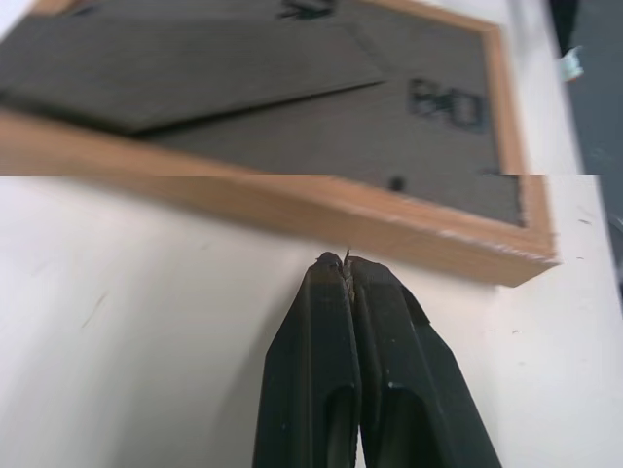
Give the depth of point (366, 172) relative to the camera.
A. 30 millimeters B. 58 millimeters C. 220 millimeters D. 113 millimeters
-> D
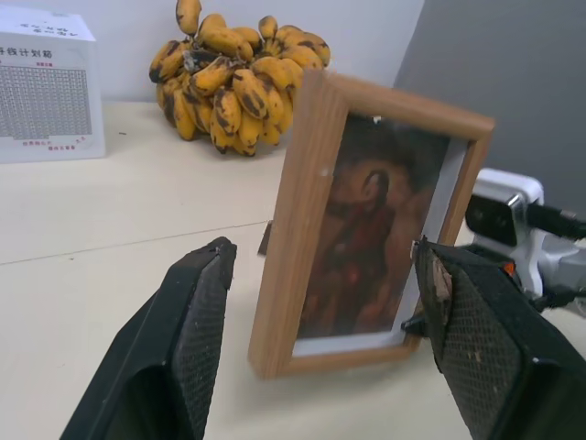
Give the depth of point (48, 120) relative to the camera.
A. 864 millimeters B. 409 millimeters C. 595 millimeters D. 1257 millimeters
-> B
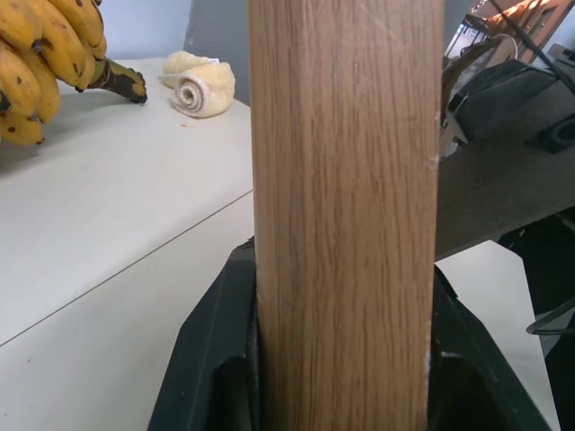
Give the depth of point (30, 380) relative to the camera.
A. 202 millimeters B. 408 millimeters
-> A
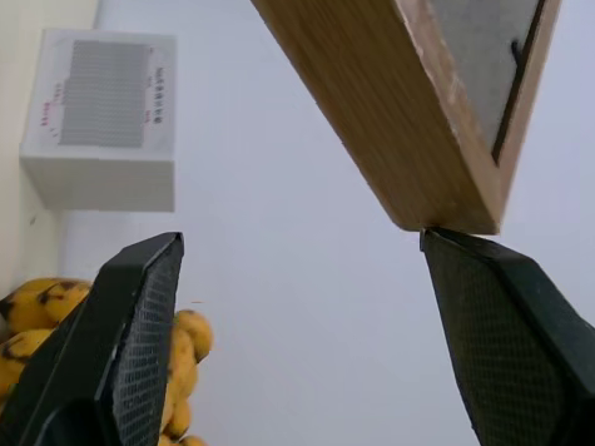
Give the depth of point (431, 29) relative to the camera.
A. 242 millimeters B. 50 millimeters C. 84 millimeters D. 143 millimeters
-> C
